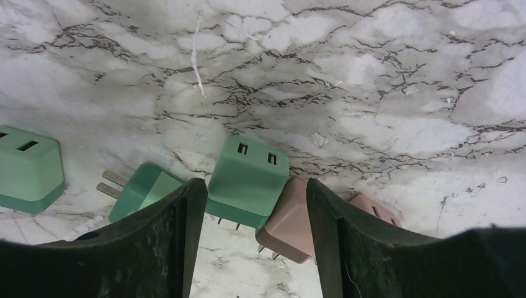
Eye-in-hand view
Question: Which side of the green plug seen at x=31, y=172 is its near side to the gripper, right or left, as the camera sees it?
Answer: right

Question: A guess about which side of the teal plug seen at x=249, y=178 the green plug seen at x=31, y=172 is on turned out correct. Which side was guessed, left or right?
Answer: left

